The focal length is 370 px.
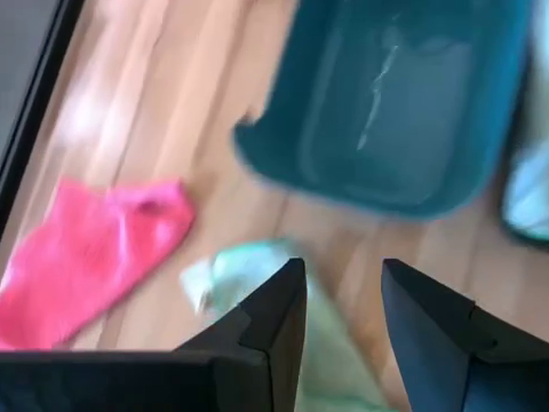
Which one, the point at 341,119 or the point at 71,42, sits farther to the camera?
the point at 71,42

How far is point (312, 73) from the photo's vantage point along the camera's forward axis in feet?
1.238

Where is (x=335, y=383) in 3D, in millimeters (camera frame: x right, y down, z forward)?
(58, 169, 345)

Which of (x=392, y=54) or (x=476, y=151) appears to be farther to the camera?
(x=392, y=54)

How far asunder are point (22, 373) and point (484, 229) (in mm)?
356

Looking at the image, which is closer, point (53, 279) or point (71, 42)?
point (53, 279)

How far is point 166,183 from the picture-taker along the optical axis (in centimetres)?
41.5

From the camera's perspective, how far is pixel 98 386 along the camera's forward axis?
37 mm

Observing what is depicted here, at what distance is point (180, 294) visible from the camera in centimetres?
41.7

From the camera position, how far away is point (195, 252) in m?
0.418

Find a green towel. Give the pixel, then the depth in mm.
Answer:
(241, 272), 392 mm

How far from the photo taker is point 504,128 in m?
0.222

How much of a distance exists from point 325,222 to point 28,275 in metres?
0.353

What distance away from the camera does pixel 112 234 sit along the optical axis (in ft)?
1.405

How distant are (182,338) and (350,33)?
371 mm

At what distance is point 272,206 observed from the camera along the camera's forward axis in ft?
1.296

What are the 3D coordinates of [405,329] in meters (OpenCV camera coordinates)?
(0.030, 0.028, 0.083)

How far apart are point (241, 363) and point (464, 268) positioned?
1.090 ft
